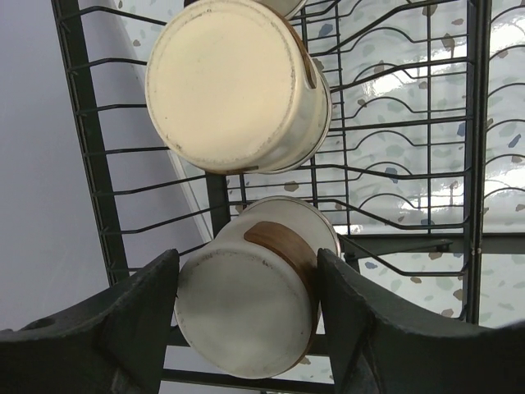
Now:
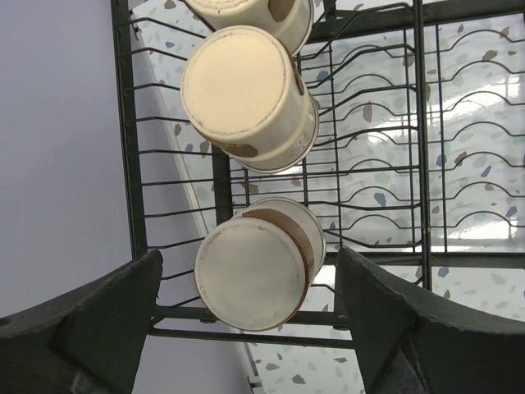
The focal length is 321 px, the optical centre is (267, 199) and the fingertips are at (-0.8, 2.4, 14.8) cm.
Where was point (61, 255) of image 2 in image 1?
[31, 267]
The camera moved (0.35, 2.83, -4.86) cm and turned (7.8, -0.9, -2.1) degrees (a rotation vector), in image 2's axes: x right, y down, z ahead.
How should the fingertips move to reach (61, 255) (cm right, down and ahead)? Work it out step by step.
Same point in image 1: (31, 267)
Lens distortion: small
Without the rotation = (31, 267) rotated by (-7.8, 0.9, 2.1) degrees = (27, 304)
Disparity in y = 304 - 255 = 49 px
Pixels from centre = 304 - 199 = 105 px
Depth = (focal length * move down - pixels from centre * move ahead) / disparity = (321 * 2.83 - 105 * (-4.86)) / 49 = (908.43 - (-510.3)) / 49 = 1418.73 / 49 = 29.0 cm
Right of the camera ~ -18.9 cm
Down from the camera ~ 5.1 cm
Offset = (right, down, depth) - fingertips = (-18.9, 5.1, 29.0) - (-0.8, 2.4, 14.8) = (-18.1, 2.7, 14.2) cm
Would the fingertips close on that exact spot? no
